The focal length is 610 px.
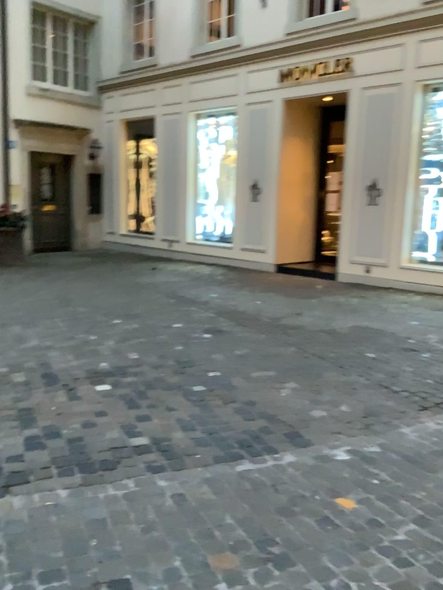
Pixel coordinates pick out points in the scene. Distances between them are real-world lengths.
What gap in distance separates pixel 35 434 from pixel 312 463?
58.6 inches

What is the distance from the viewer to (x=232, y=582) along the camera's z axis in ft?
6.72

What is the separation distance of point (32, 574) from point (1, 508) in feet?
1.72

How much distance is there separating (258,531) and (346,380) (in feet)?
6.99

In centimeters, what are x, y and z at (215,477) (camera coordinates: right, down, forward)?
(-3, 86, 286)

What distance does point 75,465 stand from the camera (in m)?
2.95

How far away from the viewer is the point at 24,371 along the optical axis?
4.35 meters

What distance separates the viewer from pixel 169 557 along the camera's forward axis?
220cm

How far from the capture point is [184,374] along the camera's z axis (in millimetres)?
4390

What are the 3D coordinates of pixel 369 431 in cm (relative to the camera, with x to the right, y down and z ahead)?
(84, 78, 345)

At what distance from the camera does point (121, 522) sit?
2.44 metres

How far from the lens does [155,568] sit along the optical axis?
6.98 feet

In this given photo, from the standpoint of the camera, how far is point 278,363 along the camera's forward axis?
469 cm

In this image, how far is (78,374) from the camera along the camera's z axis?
14.2 feet

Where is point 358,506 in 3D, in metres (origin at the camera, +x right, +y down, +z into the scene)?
(0.58, 0.90, 2.59)
